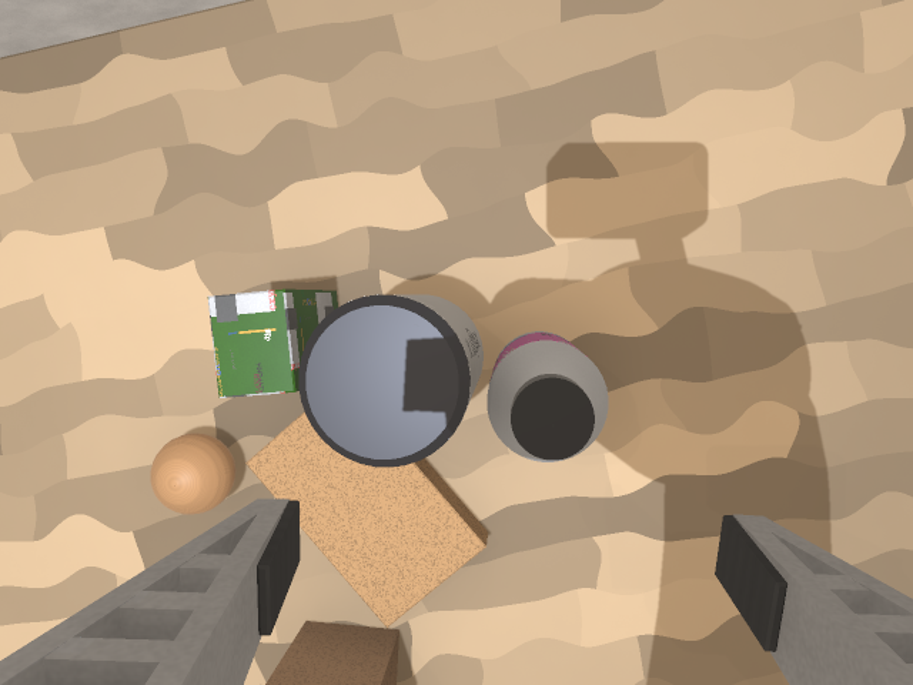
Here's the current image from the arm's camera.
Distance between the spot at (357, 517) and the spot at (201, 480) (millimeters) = 81
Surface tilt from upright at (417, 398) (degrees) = 90
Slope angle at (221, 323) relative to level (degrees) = 0
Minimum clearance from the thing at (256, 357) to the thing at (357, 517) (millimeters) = 4
